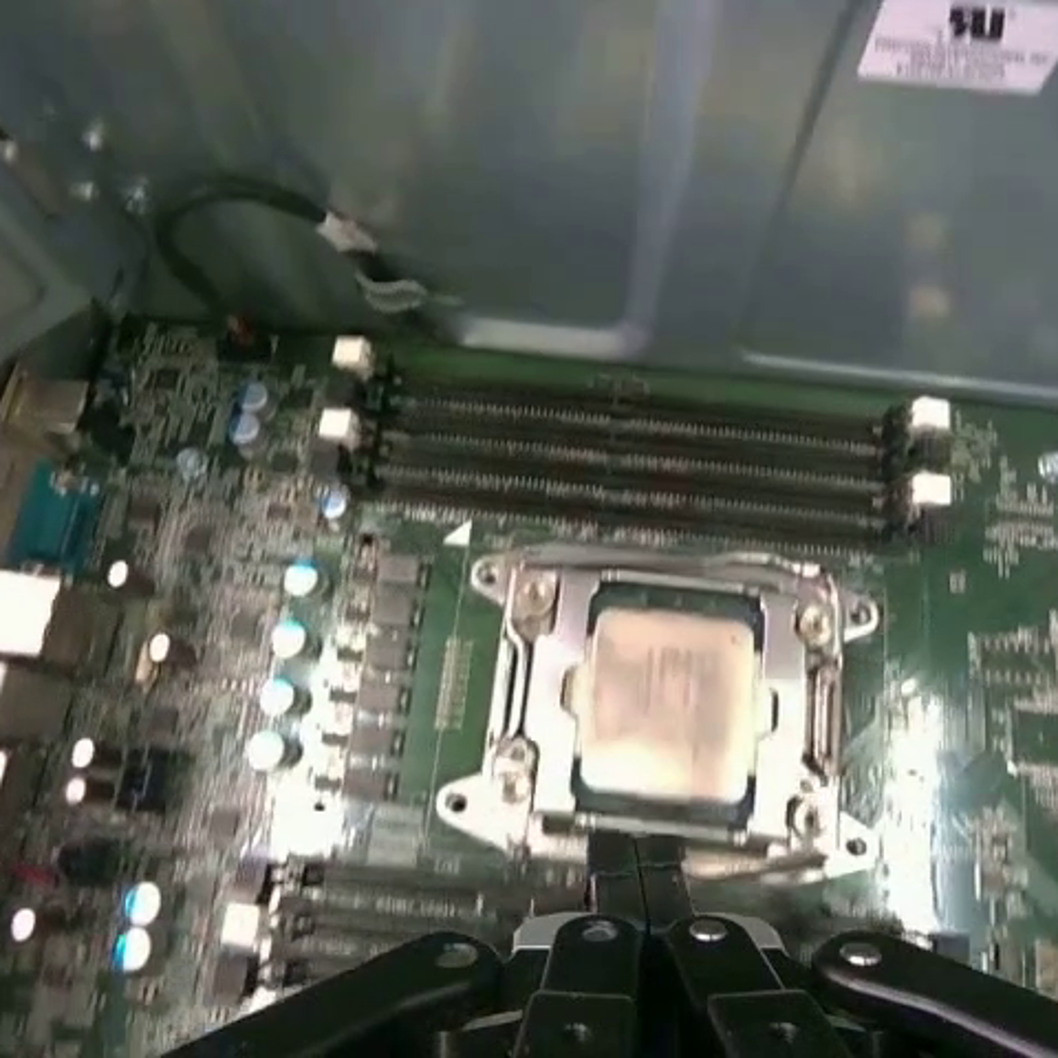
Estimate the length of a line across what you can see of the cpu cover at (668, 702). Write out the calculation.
Real size ≈ 8.3 cm
Edges: (493, 692), (841, 712)
Apparent size = sqrt((841 - 493)^2 + (712 - 692)^2) = 349 px
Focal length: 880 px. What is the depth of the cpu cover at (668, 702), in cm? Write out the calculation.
Distance from the camera = focal length * real size / apparent size = 880 * 8.3 / 349 = 20.9 cm
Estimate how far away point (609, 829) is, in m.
0.199
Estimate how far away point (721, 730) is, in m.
0.204
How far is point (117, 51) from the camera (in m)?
0.155
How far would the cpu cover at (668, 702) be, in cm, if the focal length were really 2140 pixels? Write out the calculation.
Distance from the camera = focal length * real size / apparent size = 2140 * 8.3 / 349 = 50.9 cm
